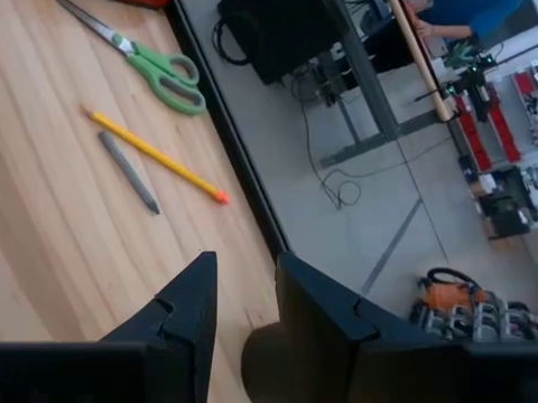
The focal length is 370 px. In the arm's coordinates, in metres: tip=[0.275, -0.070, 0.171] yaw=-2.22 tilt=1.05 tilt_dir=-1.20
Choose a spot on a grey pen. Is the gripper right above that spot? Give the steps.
Grey pen: at (104, 136)
Going straight down, the gripper lands at: (32, 329)
Gap right in the image ≈ 0.022 m
Gap up in the image ≈ 0.164 m
Image right, in the arm's axes = (cos(yaw), sin(yaw)) = (cos(-2.22), sin(-2.22)) = (-0.605, -0.797)
Image up, in the arm's axes = (-sin(yaw), cos(yaw)) = (0.797, -0.605)
Move = gap right * image right + gap up * image up = 0.022 * (-0.605, -0.797) + 0.164 * (0.797, -0.605) = (0.117, -0.117) m
New position = tip + move = (0.275, -0.070) + (0.117, -0.117) = (0.392, -0.187) m
Length of the move = sqrt(0.117^2 + (-0.117)^2) = 0.165 m
Lined up (within 0.02 m)? 0.165 >= 0.02, so no
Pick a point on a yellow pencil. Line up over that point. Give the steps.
Yellow pencil: at (127, 136)
Going straight down, the gripper lands at: (32, 329)
Gap right in the image ≈ 0.042 m
Gap up in the image ≈ 0.174 m
Image right, in the arm's axes = (cos(yaw), sin(yaw)) = (cos(-2.22), sin(-2.22)) = (-0.605, -0.797)
Image up, in the arm's axes = (-sin(yaw), cos(yaw)) = (0.797, -0.605)
Move = gap right * image right + gap up * image up = 0.042 * (-0.605, -0.797) + 0.174 * (0.797, -0.605) = (0.113, -0.139) m
New position = tip + move = (0.275, -0.070) + (0.113, -0.139) = (0.388, -0.209) m
Length of the move = sqrt(0.113^2 + (-0.139)^2) = 0.179 m
Lined up before moving (within 0.02 m)? 0.179 >= 0.02, so no
